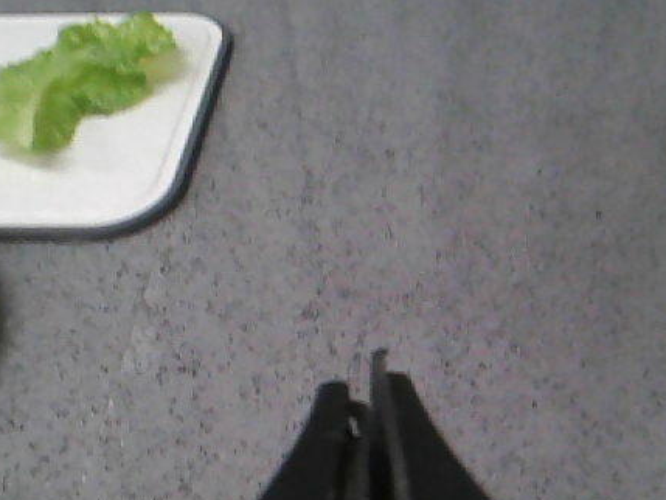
Which one is more distant from the lens: the spot at [609, 364] or the spot at [508, 235]? Format: JSON
Answer:
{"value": "spot at [508, 235]"}
Looking at this photo, what's the depth of the spot at [194, 31]? Use centimeters. Format: JSON
Answer:
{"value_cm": 55.6}
Could you tell me how far apart the spot at [609, 364] and the spot at [537, 480] really are? Use centimeters. Format: JSON
Answer:
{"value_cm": 6.9}
When you look at this photo, can you tell me which of the two, the spot at [348, 298] or the spot at [79, 111], is positioned farther away from the camera that took it? Format: JSON
Answer:
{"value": "spot at [79, 111]"}
Tell me the distance from the camera to the spot at [537, 480]. Use centimeters. Format: JSON
Answer:
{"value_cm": 30.6}
Quick check: how far is the spot at [348, 298] from the spot at [508, 235]? Use centimeters. Format: JSON
Answer:
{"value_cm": 9.4}
Report the depth value at the spot at [590, 173]. Use centimeters. Format: JSON
Answer:
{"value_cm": 43.3}
